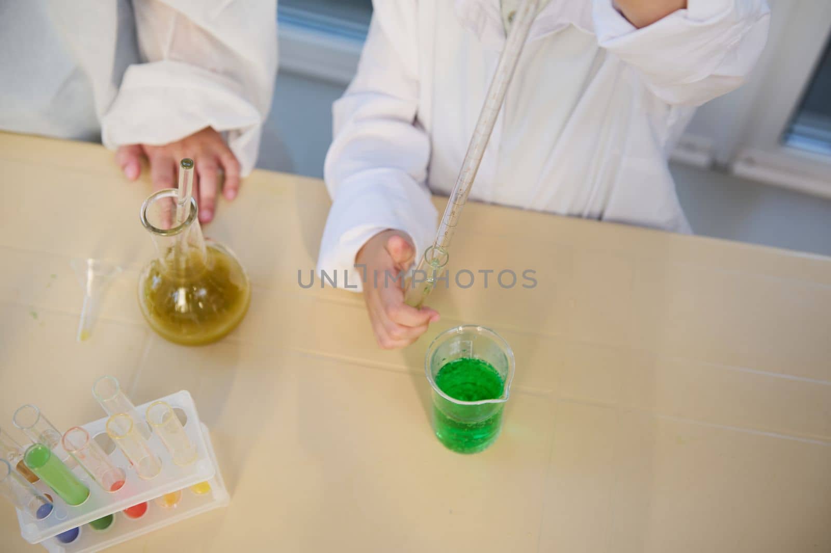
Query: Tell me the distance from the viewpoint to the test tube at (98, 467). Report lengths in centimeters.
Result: 52.2 centimeters, roughly.
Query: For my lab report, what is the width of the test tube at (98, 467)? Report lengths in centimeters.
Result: Looks like 1.4 centimeters.
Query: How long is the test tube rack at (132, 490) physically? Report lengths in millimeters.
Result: Looks like 114 millimeters.
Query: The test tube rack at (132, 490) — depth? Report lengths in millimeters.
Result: I'd estimate 527 millimeters.
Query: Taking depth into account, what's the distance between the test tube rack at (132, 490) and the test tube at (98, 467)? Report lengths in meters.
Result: Just about 0.023 meters.
